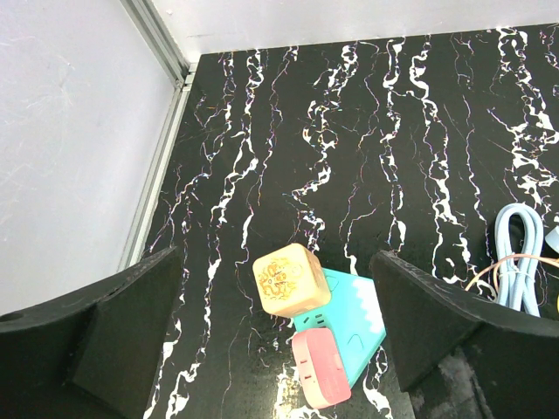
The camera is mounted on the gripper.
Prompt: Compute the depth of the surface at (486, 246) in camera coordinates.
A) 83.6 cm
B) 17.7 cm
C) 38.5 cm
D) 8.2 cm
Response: C

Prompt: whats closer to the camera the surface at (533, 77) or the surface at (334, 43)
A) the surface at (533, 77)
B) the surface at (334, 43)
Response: A

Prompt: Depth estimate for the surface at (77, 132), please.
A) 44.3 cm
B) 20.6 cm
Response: A

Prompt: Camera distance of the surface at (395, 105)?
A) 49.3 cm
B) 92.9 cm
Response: A

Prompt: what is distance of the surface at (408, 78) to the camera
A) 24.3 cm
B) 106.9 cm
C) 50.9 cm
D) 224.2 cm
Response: C

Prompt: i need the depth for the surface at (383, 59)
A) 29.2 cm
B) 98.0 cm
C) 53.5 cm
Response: C

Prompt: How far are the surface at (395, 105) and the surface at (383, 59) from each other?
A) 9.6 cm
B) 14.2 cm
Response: A

